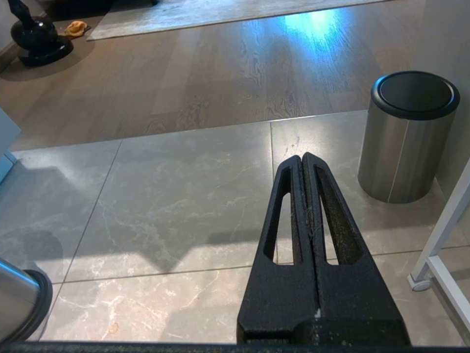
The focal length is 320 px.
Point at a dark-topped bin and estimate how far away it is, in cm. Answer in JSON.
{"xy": [410, 135], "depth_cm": 74.8}
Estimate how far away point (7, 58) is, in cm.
181.1
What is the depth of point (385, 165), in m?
0.841
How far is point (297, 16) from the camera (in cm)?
182.7
